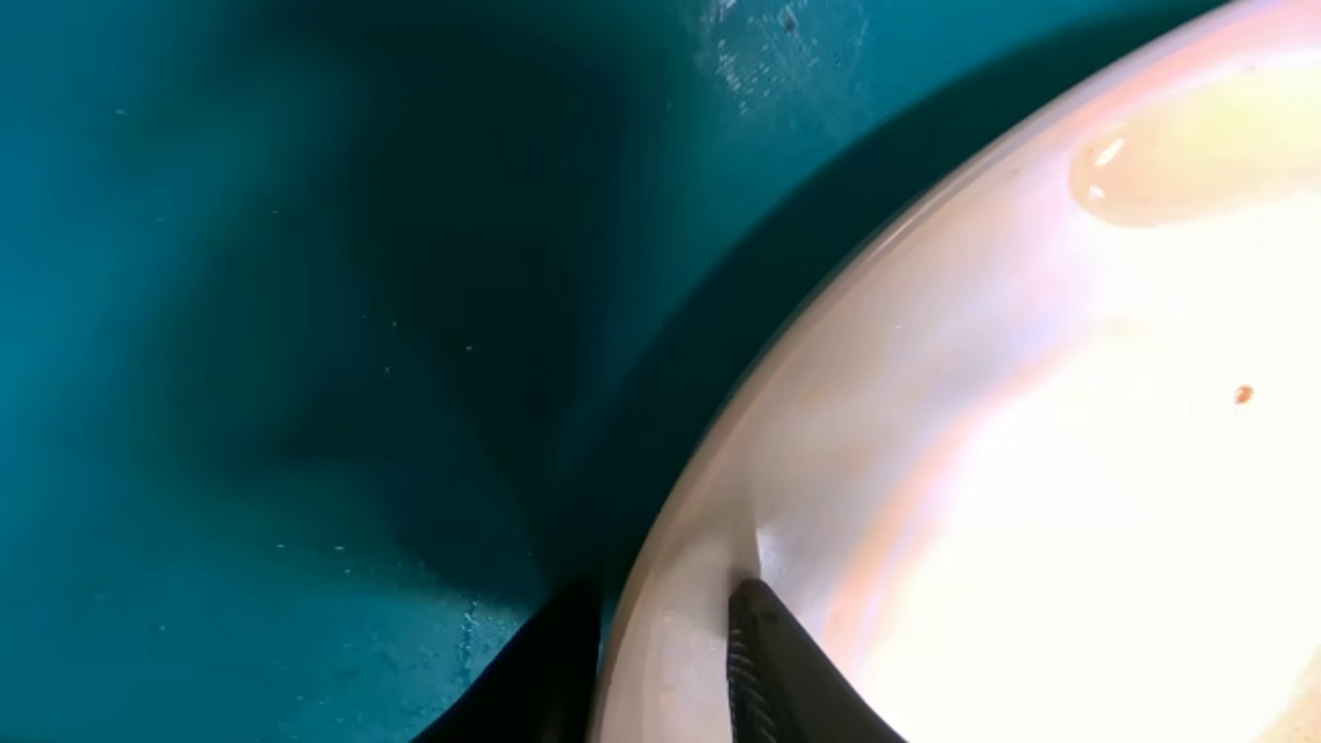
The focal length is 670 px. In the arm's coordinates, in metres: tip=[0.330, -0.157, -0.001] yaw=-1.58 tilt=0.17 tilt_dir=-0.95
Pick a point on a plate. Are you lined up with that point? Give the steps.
Plate: pixel (1033, 415)
Where the gripper would land: (657, 611)
Error right in the image ≈ 0.054 m
Error up in the image ≈ 0.027 m
Image right, in the arm's axes = (cos(yaw), sin(yaw)) = (cos(-1.58), sin(-1.58)) = (-0.009, -1.000)
Image up, in the arm's axes = (-sin(yaw), cos(yaw)) = (1.000, -0.009)
Move = error right × image right + error up × image up = 0.054 × (-0.009, -1.000) + 0.027 × (1.000, -0.009) = (0.027, -0.054) m
Target = tip + move = (0.330, -0.157) + (0.027, -0.054) = (0.357, -0.211) m
Distance to move = √(0.027² + (-0.054)²) = 0.060 m
Lined up (within 0.02 m)? 0.060 ≥ 0.02, so no
